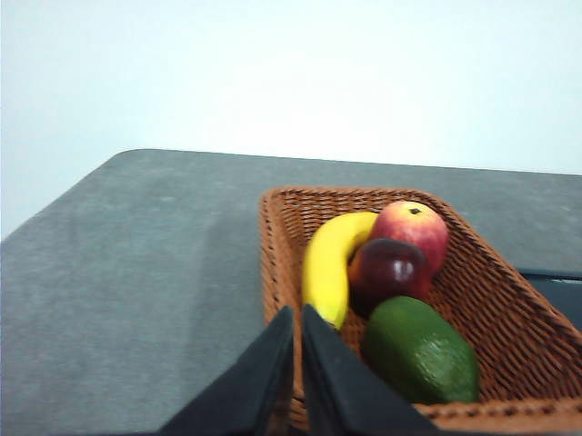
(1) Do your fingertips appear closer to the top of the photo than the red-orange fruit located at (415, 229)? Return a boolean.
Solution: False.
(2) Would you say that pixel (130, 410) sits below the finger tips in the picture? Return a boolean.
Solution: True.
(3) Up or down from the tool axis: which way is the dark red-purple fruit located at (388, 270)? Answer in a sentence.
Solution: To aim directly at the dark red-purple fruit located at (388, 270), the end effector must shift, in its own frame, down.
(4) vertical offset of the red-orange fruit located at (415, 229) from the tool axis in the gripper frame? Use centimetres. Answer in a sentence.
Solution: The gripper's vertical error to the red-orange fruit located at (415, 229), expressed in its own frame, is 6.0 cm down.
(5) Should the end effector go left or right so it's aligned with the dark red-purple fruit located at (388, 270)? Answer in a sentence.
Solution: To line up with the dark red-purple fruit located at (388, 270), the gripper must shift right.
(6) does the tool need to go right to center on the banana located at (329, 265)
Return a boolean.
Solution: true
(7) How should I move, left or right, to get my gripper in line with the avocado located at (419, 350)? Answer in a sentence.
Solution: To bring the tool in line with the avocado located at (419, 350), nudge it right.
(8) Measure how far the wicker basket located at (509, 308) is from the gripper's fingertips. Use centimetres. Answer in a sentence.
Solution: The separation between the fingertips and the wicker basket located at (509, 308) measures 23.4 cm.
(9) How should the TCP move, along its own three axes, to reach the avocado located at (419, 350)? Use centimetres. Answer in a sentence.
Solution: Measured from the fingertips in the gripper frame, the avocado located at (419, 350) lies 7.0 cm right, 8.6 cm down and 9.4 cm forward.
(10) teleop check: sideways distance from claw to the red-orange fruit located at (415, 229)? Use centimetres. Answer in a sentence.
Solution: Compared with the fingertips, the red-orange fruit located at (415, 229) sits off to the side by 9.8 cm right.
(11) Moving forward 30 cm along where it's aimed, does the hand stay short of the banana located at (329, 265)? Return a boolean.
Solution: false
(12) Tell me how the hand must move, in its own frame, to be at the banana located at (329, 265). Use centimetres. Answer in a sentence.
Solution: The fingertips will meet the banana located at (329, 265) after a gripper-frame move of 2.4 cm right, 8.0 cm down and 19.0 cm forward.
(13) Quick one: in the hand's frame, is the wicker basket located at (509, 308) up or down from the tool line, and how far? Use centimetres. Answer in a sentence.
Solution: For the arm to point straight at the wicker basket located at (509, 308), its up/down shift in the end effector's frame is 9.4 cm down.
